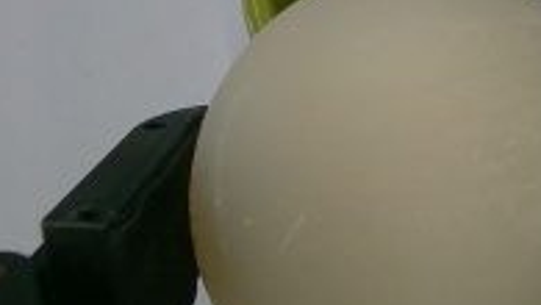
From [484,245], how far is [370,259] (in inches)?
0.53

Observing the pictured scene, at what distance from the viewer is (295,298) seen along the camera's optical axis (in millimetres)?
76

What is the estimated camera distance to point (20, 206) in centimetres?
17.9

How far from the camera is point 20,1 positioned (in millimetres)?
185

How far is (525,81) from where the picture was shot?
0.069 meters

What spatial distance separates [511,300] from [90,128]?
5.33 inches

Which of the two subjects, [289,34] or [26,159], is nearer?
[289,34]

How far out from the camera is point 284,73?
0.076 m

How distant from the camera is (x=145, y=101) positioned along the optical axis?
0.573 feet

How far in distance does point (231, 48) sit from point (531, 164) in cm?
11.5

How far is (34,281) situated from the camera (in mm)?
68

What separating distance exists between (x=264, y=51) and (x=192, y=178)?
20 millimetres

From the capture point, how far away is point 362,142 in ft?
0.235

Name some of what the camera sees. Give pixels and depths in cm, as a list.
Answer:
- cream soap ball (431, 198): 7.0 cm

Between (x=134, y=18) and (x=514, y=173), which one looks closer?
(x=514, y=173)

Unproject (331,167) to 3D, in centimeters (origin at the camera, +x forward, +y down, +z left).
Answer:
(7.3, 0.2, -0.8)

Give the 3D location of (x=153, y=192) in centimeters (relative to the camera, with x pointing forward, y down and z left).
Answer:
(7.5, 0.5, 1.3)
